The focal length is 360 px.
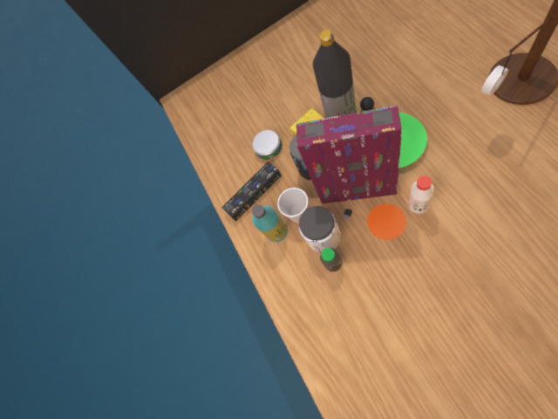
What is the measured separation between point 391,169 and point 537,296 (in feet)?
1.34

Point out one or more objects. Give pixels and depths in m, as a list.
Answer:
- bottle (269, 223): 0.862 m
- box (251, 191): 1.002 m

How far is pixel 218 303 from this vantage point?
1756 millimetres

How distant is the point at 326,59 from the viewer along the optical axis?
806 mm

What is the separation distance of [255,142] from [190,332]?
1.10 m

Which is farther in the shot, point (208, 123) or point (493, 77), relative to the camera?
point (208, 123)

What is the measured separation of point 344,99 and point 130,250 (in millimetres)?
1549

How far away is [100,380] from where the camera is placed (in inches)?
69.97

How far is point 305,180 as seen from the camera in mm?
1015

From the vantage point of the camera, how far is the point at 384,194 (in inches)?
36.49

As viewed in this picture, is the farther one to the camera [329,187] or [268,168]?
[268,168]

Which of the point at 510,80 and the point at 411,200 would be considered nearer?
the point at 411,200

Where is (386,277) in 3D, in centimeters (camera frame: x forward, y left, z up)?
(86.8, -25.8, -16.2)

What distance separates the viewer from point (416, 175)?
936 mm

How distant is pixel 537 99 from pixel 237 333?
1421mm

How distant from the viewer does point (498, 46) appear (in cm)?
100.2

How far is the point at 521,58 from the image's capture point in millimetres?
957

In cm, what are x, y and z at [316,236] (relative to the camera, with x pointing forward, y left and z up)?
(82.0, -8.4, -6.0)
